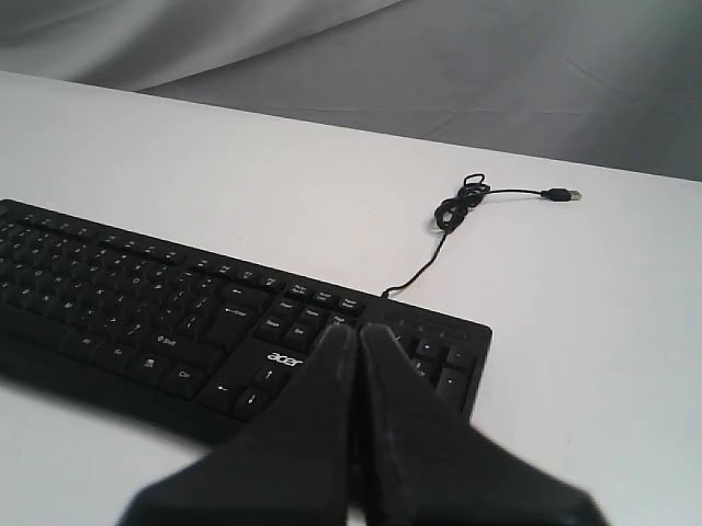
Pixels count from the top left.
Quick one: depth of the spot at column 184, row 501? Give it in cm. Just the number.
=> 5.2
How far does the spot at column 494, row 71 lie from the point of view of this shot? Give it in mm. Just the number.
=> 1007
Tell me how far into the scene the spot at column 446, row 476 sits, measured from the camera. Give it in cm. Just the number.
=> 6.0
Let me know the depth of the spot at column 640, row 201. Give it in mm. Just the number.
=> 559
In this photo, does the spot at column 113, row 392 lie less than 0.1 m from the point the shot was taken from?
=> Nope
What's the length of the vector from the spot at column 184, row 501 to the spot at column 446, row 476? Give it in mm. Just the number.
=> 28
